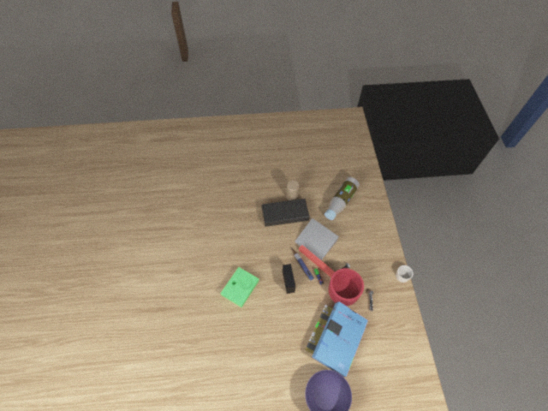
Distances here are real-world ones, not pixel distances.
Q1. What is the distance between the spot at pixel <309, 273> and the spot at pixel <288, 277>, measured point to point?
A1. approximately 7.0cm

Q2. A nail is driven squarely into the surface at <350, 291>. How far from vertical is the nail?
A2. approximately 0 degrees

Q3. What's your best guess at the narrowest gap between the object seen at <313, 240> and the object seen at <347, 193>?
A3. approximately 3.6cm

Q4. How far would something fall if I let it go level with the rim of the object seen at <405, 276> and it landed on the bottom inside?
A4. approximately 2.3cm

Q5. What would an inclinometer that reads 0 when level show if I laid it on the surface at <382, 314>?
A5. approximately 0 degrees

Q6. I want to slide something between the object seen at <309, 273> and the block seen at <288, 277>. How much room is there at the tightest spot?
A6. approximately 3.0cm

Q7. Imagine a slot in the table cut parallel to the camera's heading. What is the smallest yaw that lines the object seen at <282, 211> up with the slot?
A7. approximately 80 degrees

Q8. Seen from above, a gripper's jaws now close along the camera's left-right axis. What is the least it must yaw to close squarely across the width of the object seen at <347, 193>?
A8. approximately 33 degrees

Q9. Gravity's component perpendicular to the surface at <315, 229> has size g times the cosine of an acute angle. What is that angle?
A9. approximately 19 degrees

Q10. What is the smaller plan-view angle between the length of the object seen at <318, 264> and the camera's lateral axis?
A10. approximately 43 degrees

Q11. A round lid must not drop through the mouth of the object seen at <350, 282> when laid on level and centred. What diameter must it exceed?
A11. approximately 7.4cm

